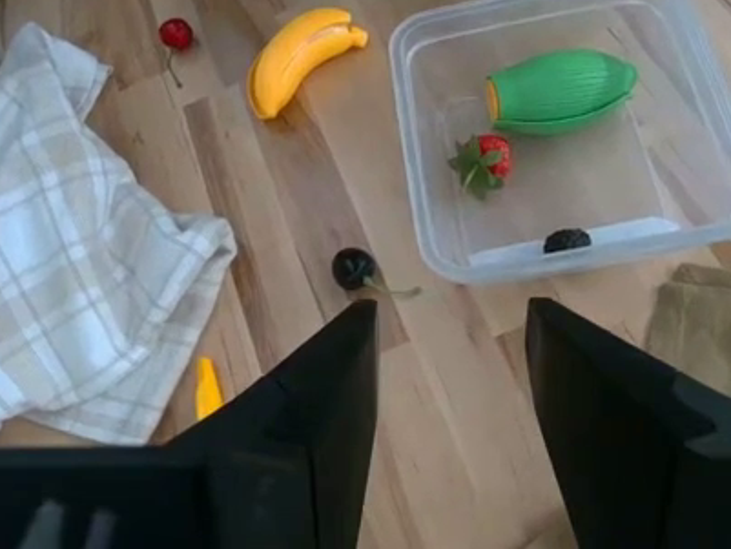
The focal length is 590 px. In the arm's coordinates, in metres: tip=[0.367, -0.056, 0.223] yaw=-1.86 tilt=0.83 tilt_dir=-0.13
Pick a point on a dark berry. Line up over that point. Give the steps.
Dark berry: at (569, 239)
Where the gripper would land: (496, 445)
Offset right in the picture ≈ 0.048 m
Offset up in the picture ≈ 0.106 m
Picture right, in the arm's axes = (cos(yaw), sin(yaw)) = (cos(-1.86), sin(-1.86)) = (-0.285, -0.958)
Picture up, in the arm's axes = (-sin(yaw), cos(yaw)) = (0.958, -0.285)
Move = offset right * picture right + offset up * picture up = 0.048 * (-0.285, -0.958) + 0.106 * (0.958, -0.285) = (0.088, -0.076) m
Goal = tip + move = (0.367, -0.056) + (0.088, -0.076) = (0.455, -0.132) m
Distance to move = sqrt(0.088^2 + (-0.076)^2) = 0.116 m
Lined up before moving (within 0.02 m)? 0.116 >= 0.02, so no
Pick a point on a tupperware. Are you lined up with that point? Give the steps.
Tupperware: at (629, 185)
Where the gripper would land: (496, 445)
Offset right in the picture ≈ 0.089 m
Offset up in the picture ≈ 0.147 m
Picture right, in the arm's axes = (cos(yaw), sin(yaw)) = (cos(-1.86), sin(-1.86)) = (-0.285, -0.958)
Picture up, in the arm's axes = (-sin(yaw), cos(yaw)) = (0.958, -0.285)
Move = offset right * picture right + offset up * picture up = 0.089 * (-0.285, -0.958) + 0.147 * (0.958, -0.285) = (0.115, -0.127) m
Goal = tip + move = (0.367, -0.056) + (0.115, -0.127) = (0.482, -0.183) m
Distance to move = sqrt(0.115^2 + (-0.127)^2) = 0.171 m
Lined up (within 0.02 m)? 0.171 >= 0.02, so no
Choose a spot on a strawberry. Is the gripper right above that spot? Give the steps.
Strawberry: at (483, 161)
Where the gripper would land: (496, 445)
Offset right in the picture ≈ 0.003 m
Offset up in the picture ≈ 0.152 m
Picture right, in the arm's axes = (cos(yaw), sin(yaw)) = (cos(-1.86), sin(-1.86)) = (-0.285, -0.958)
Picture up, in the arm's axes = (-sin(yaw), cos(yaw)) = (0.958, -0.285)
Move = offset right * picture right + offset up * picture up = 0.003 * (-0.285, -0.958) + 0.152 * (0.958, -0.285) = (0.145, -0.046) m
Goal = tip + move = (0.367, -0.056) + (0.145, -0.046) = (0.512, -0.102) m
Distance to move = sqrt(0.145^2 + (-0.046)^2) = 0.152 m
Lined up (within 0.02 m)? 0.152 >= 0.02, so no
